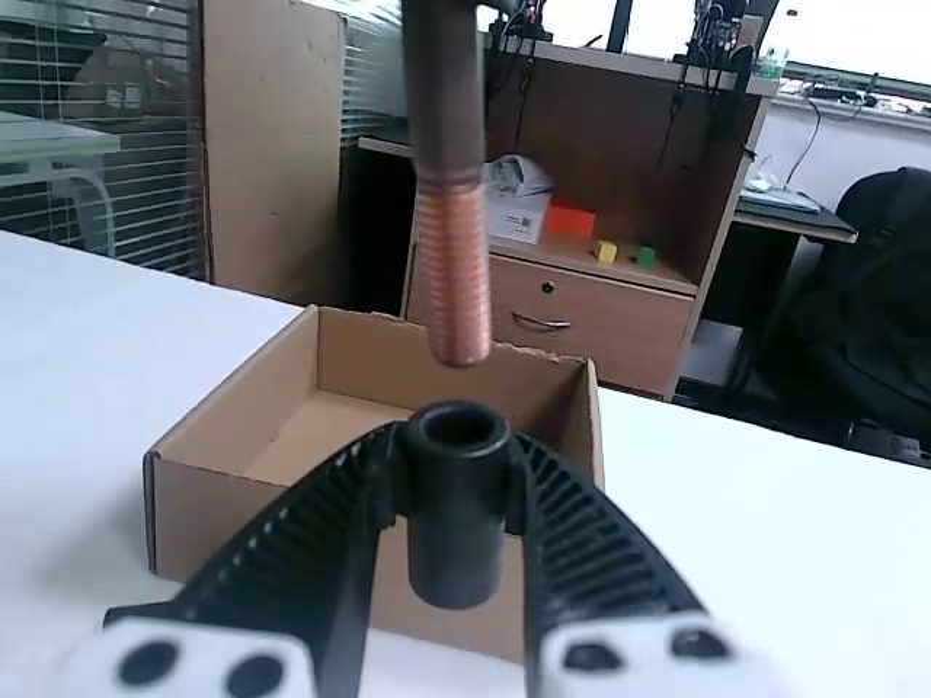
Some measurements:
### I need the width of the sleeve.
(A) 0.1 inches
(B) 0.7 inches
(C) 0.2 inches
(D) 0.3 inches
B

### Which is the far one, the sleeve or the cardboard box?
(A) the cardboard box
(B) the sleeve
A

